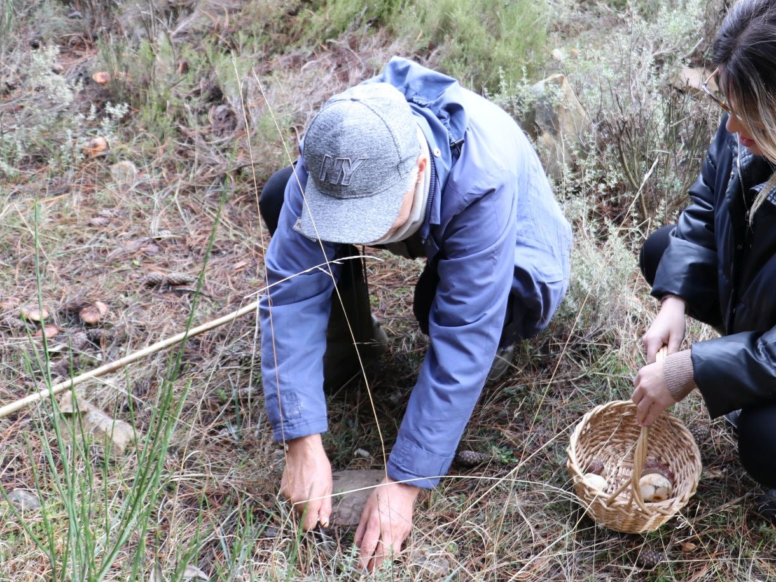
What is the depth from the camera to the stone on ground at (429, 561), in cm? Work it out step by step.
Edge pixels: (410, 549), (451, 572)
Physical size parallel to the image plane ≈ 11.2 cm
Size in pixels = √((451 − 410)² + (572 − 549)²) = 47 px
Focal length ≈ 820 px
Depth = focal length × physical size ÷ size in pixels = 820 × 11.2 ÷ 47 = 195.4 cm
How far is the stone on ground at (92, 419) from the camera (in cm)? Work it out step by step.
Edge pixels: (58, 398), (134, 441)
Physical size parallel to the image plane ≈ 22.7 cm
Size in pixels = √((134 − 58)² + (441 − 398)²) = 87 px
Depth = focal length × physical size ÷ size in pixels = 820 × 22.7 ÷ 87 = 214.0 cm
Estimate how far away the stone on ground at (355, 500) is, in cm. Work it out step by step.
Edge pixels: (356, 469), (356, 526)
Physical size parallel to the image plane ≈ 13.9 cm
Size in pixels = 526 − 469 = 57 px
Depth = focal length × physical size ÷ size in pixels = 820 × 13.9 ÷ 57 = 200.0 cm
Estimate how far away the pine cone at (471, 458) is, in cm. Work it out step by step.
Edge pixels: (455, 455), (489, 462)
Physical size parallel to the image plane ≈ 9.4 cm
Size in pixels = √((489 − 455)² + (462 − 455)²) = 35 px
Depth = focal length × physical size ÷ size in pixels = 820 × 9.4 ÷ 35 = 220.2 cm
